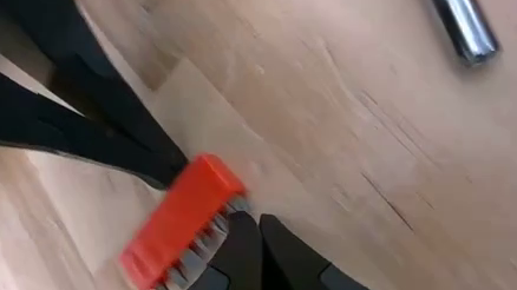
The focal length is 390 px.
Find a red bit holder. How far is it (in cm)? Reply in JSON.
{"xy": [207, 186], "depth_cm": 11.7}
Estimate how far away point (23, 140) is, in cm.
9.7
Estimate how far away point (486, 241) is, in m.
0.087
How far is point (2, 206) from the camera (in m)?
0.187
